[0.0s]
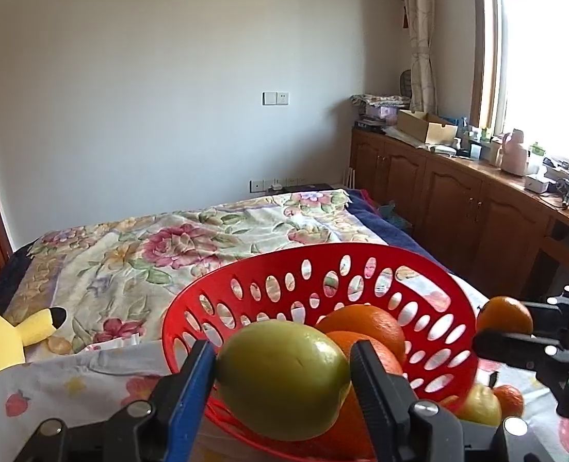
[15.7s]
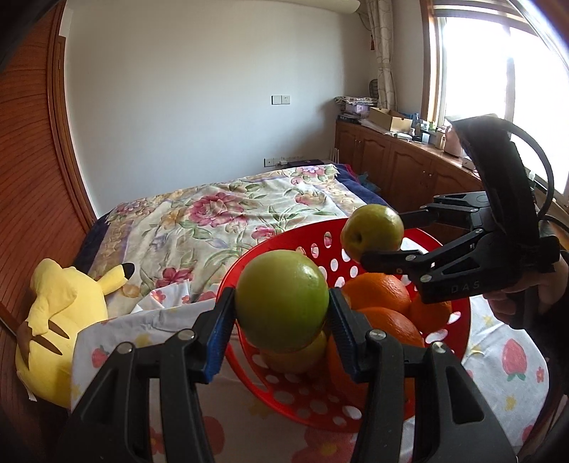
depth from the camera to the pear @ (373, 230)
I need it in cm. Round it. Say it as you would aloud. Seventeen centimetres.
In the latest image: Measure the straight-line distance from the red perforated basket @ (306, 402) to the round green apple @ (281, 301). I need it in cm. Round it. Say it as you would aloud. Eleven centimetres.
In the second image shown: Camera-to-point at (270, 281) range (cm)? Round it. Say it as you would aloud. Ten centimetres.
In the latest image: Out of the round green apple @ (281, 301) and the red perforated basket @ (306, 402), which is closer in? The round green apple.
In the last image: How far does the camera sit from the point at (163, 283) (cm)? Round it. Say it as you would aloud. Sixty-three centimetres.
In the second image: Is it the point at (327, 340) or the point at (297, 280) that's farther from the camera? The point at (327, 340).
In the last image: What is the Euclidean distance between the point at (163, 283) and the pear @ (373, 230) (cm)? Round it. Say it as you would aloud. Sixty-seven centimetres.
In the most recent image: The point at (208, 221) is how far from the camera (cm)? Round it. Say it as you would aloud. Ninety-one centimetres.
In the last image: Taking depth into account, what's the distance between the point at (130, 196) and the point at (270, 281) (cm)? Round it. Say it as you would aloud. Two hundred fourteen centimetres.
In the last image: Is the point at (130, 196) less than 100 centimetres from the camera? Nope.
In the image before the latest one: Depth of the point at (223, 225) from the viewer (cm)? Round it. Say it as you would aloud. One hundred nineteen centimetres.
